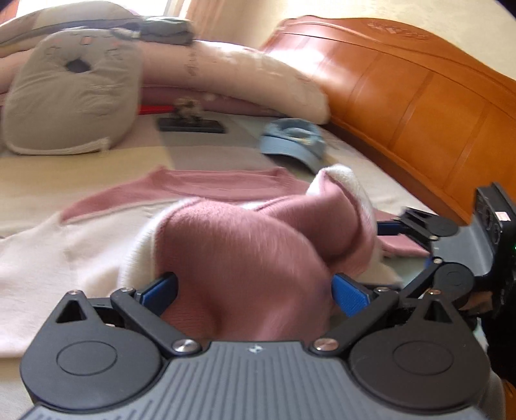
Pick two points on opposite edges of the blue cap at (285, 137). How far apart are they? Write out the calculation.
Physical span ≈ 16.4 cm
Edges: (263, 129), (325, 152)
Apparent span = sqrt((325 - 263)^2 + (152 - 129)^2) = 66 px
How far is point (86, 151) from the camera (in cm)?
31.6
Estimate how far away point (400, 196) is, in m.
0.602
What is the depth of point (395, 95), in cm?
71.3
